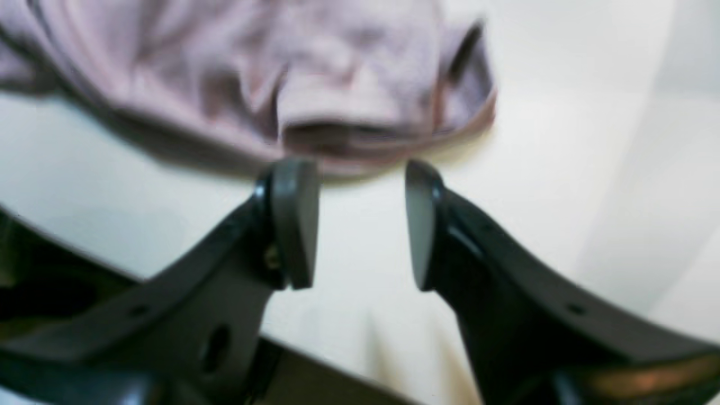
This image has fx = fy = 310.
* **table in view:** YES
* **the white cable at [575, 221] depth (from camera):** not in frame
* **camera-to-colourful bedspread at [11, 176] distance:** can't see any colourful bedspread
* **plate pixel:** no plate visible
